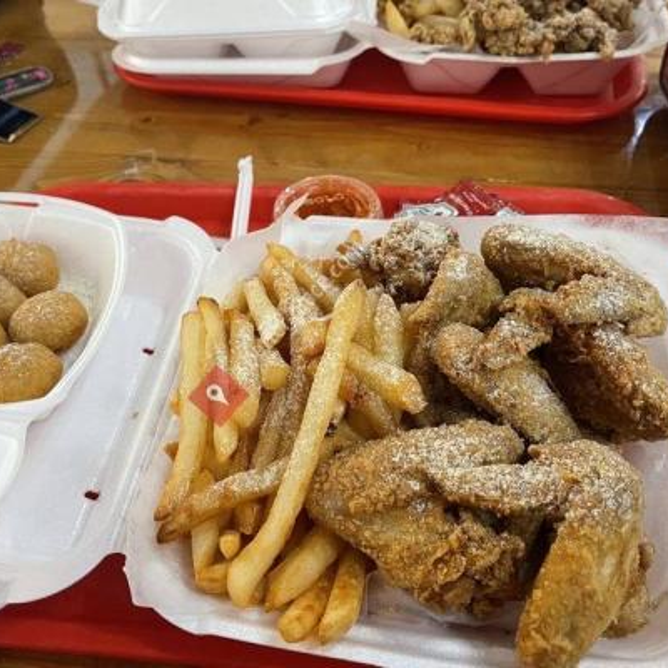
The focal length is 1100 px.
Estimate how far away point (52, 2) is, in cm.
81.0
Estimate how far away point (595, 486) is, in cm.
38.6
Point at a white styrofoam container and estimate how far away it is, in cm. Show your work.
Position in the image: (246, 65)
Edges: (112, 59), (366, 49)
Span in the image = √((366 - 112)² + (59 - 49)²) = 254 px
True span ≈ 15.3 cm
Depth = focal length · true span / span in the image = 1100 · 15.3 / 254 = 66.3 cm
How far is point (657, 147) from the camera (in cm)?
63.4
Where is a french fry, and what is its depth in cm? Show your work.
Position in the image: (301, 450)
Edges: (241, 603), (361, 286)
Span in the image = √((361 - 241)² + (603 - 286)²) = 339 px
True span ≈ 12.7 cm
Depth = focal length · true span / span in the image = 1100 · 12.7 / 339 = 41.2 cm
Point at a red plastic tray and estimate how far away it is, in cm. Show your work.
Position in the image: (396, 96)
Edges: (121, 75), (642, 96)
Span in the image = √((642 - 121)² + (96 - 75)²) = 521 px
True span ≈ 31.2 cm
Depth = focal length · true span / span in the image = 1100 · 31.2 / 521 = 65.9 cm
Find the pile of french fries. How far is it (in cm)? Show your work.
Position in the image: (283, 436)
Edges: (256, 603), (353, 232)
Span in the image = √((353 - 256)² + (603 - 232)²) = 383 px
True span ≈ 15.1 cm
Depth = focal length · true span / span in the image = 1100 · 15.1 / 383 = 43.4 cm
